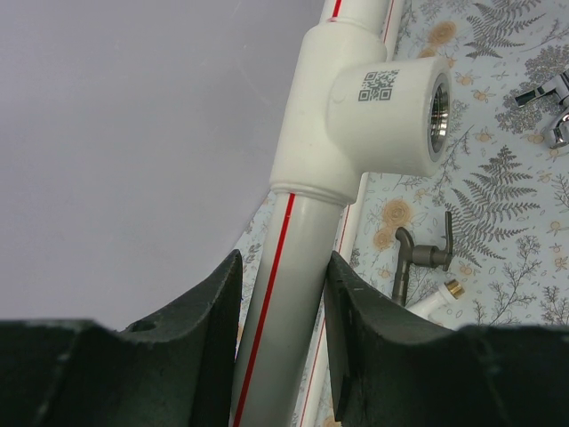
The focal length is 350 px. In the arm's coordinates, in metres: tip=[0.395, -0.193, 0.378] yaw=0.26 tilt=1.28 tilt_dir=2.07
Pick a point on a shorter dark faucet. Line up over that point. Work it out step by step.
Shorter dark faucet: at (423, 255)
Spot straight below the gripper: (471, 306)
Error right in the picture ≈ -0.042 m
Error up in the picture ≈ 0.065 m
Picture right, in the arm's axes = (cos(yaw), sin(yaw)) = (cos(0.26), sin(0.26)) = (0.966, 0.257)
Picture up, in the arm's axes = (-sin(yaw), cos(yaw)) = (-0.257, 0.966)
Move = error right × picture right + error up × picture up = -0.042 × (0.966, 0.257) + 0.065 × (-0.257, 0.966) = (-0.057, 0.052) m
New position = tip + move = (0.395, -0.193) + (-0.057, 0.052) = (0.338, -0.141) m
Length of the move = √((-0.057)² + 0.052²) = 0.077 m
Lined up before the move (within 0.02 m)? 0.077 ≥ 0.02, so no
